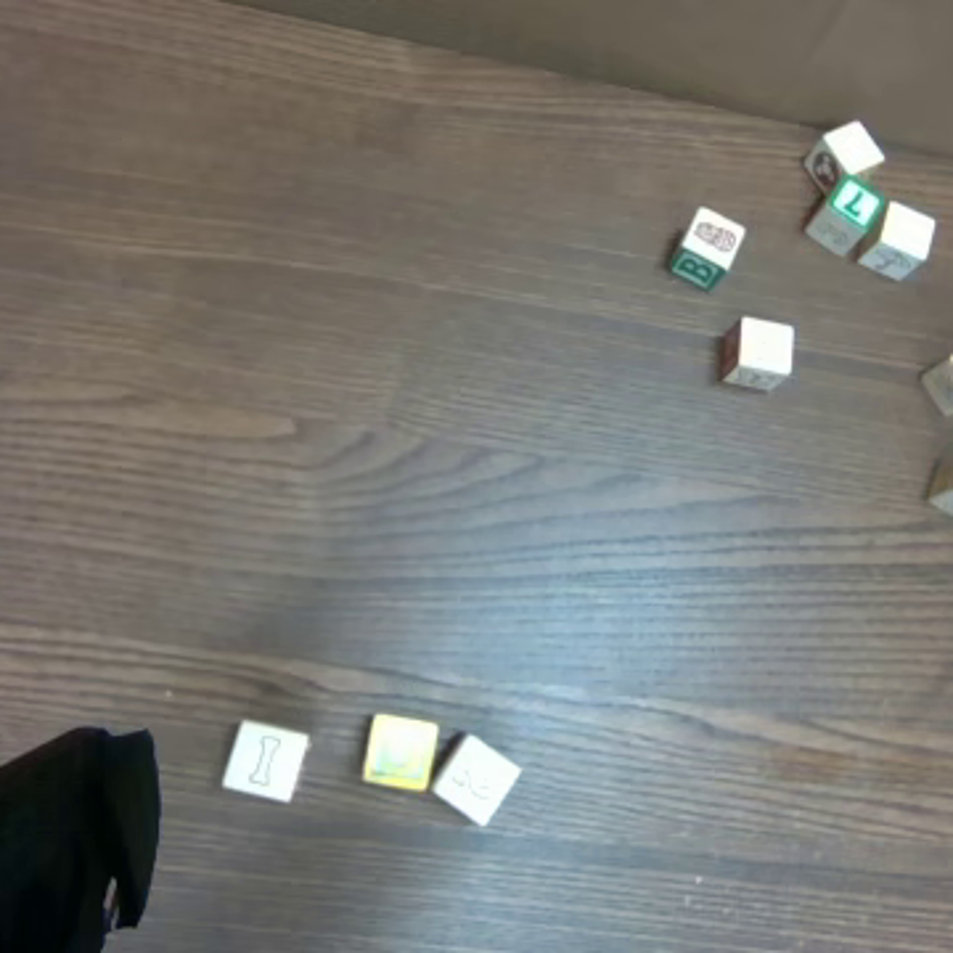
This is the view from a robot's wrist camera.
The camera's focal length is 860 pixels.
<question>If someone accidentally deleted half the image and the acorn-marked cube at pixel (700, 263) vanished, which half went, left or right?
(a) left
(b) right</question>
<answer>(b)</answer>
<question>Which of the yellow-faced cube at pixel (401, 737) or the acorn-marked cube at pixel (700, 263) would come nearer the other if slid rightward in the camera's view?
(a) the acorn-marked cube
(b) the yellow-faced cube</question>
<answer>(b)</answer>
